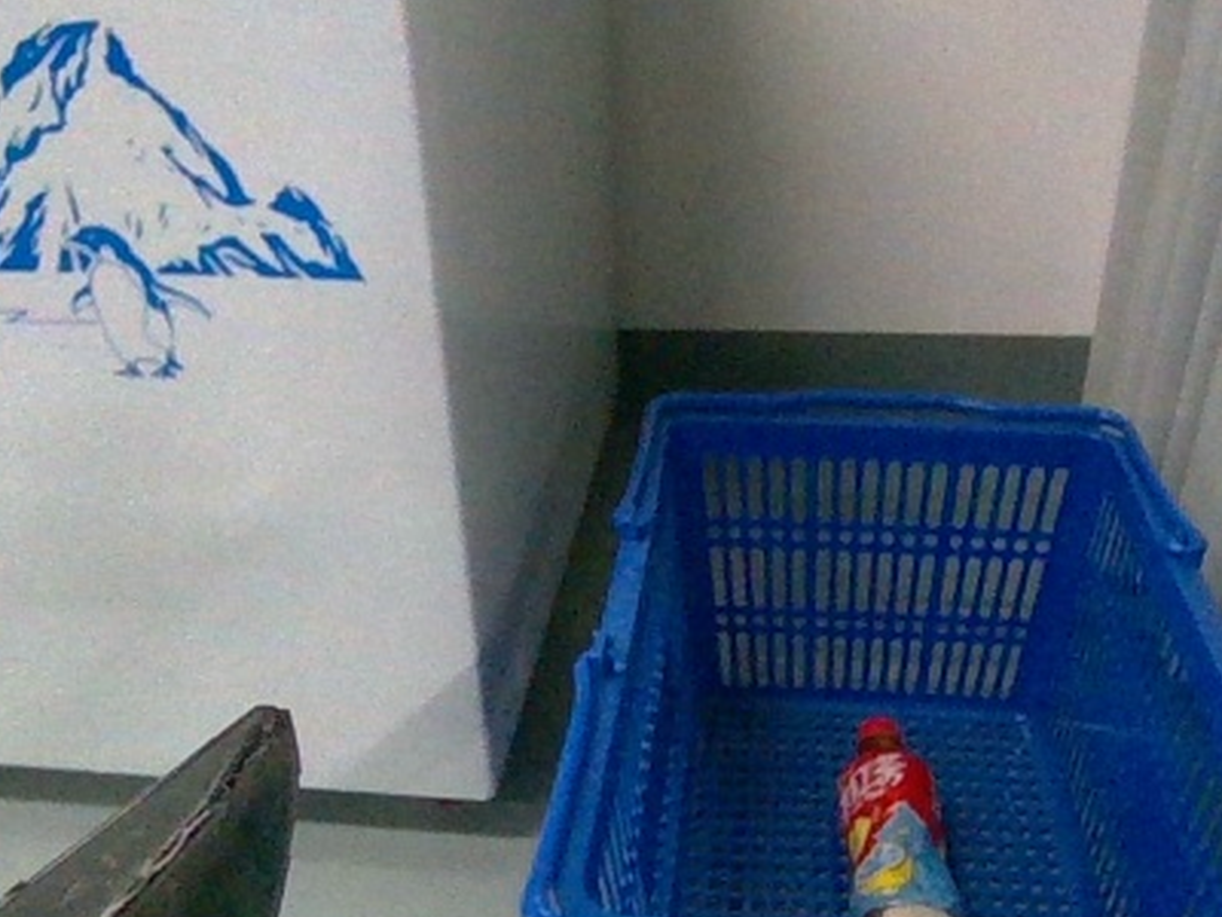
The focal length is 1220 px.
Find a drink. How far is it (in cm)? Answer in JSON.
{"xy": [899, 829], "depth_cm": 73.5}
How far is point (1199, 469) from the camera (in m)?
0.939
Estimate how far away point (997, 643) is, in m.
0.859
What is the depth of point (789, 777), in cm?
82.8
